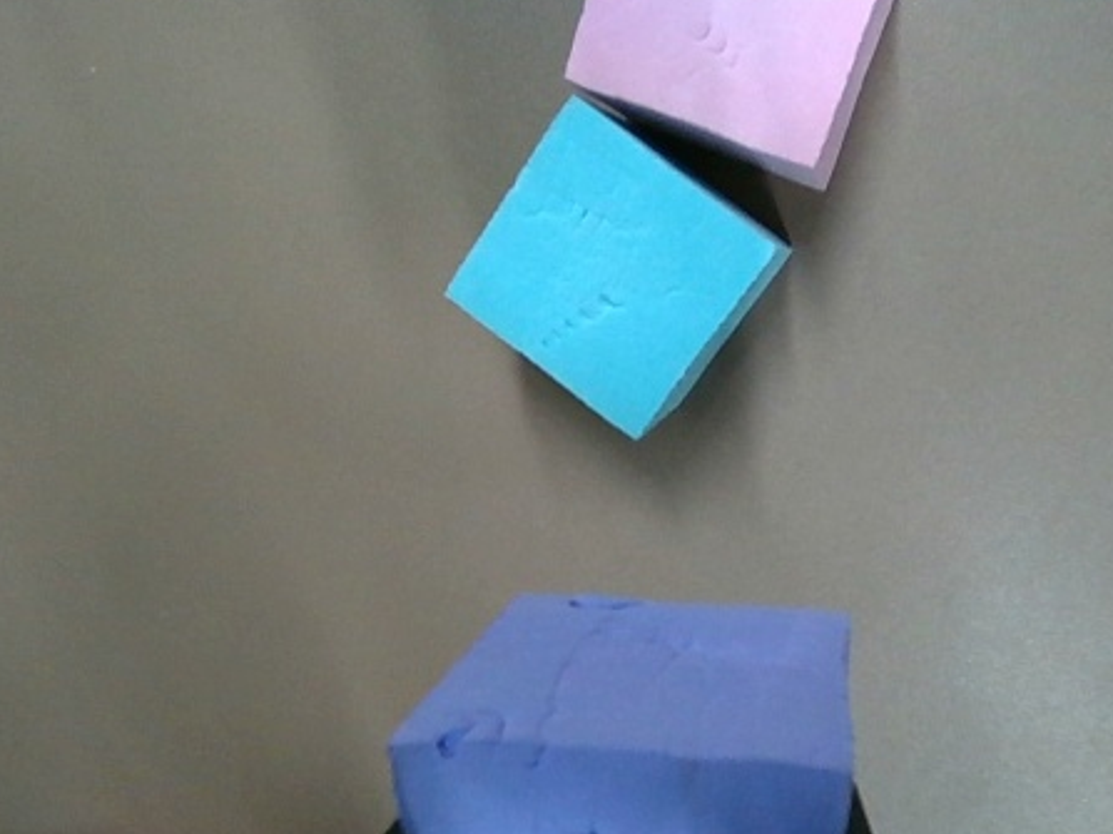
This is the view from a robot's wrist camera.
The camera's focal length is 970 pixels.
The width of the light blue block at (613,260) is 6.3 cm.
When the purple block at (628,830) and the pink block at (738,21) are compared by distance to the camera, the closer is the purple block.
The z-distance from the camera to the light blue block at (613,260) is 23.2 cm.
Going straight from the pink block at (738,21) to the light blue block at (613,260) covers 6.0 cm.
